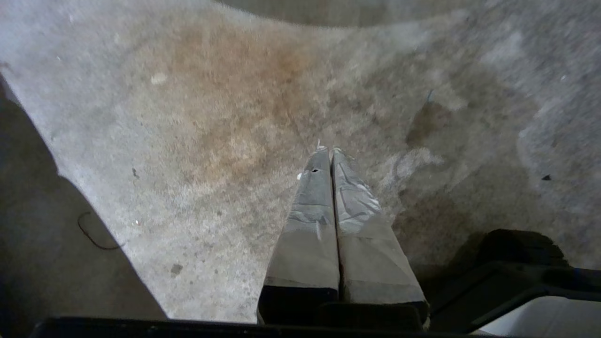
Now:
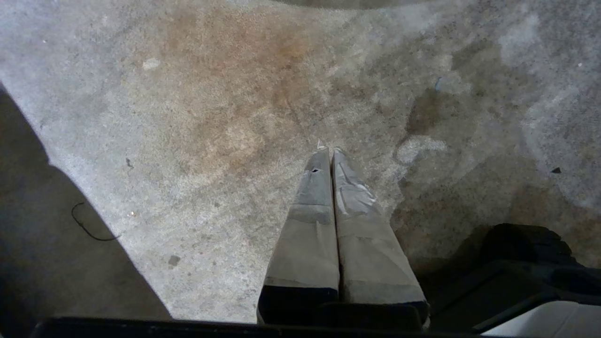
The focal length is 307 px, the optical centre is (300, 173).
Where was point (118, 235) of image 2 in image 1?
[122, 244]
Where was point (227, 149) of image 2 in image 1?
[230, 159]
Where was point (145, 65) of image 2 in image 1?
[153, 80]
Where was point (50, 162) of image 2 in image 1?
[59, 173]
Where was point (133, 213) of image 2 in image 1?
[138, 222]
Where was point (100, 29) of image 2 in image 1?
[112, 46]
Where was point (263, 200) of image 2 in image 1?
[264, 208]
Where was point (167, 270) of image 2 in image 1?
[169, 278]
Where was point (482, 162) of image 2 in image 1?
[475, 170]
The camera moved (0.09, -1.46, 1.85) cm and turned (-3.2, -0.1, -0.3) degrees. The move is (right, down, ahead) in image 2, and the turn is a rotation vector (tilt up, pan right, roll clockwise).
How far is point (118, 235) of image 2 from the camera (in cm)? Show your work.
Same point in image 1: (122, 244)
Lens distortion: small
With the camera's turn undone = (122, 244) rotated by (3.2, 0.1, 0.3) degrees = (124, 225)
Disparity in y = 225 - 235 = -10 px
Pixels from centre = 225 - 173 = 52 px
Depth = (focal length * move down - pixels from centre * move ahead) / disparity = (307 * (-1.46) - 52 * 1.85) / (-10) = (-448.22 - 96.2) / (-10) = -544.42 / (-10) = 54.4 cm
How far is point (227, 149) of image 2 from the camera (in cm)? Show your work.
Same point in image 1: (230, 159)
Lens distortion: small
With the camera's turn undone = (230, 159) rotated by (3.2, 0.1, 0.3) degrees = (230, 141)
Disparity in y = 141 - 149 = -8 px, too small to triangulate
Estimated depth ≈ 50.6 cm
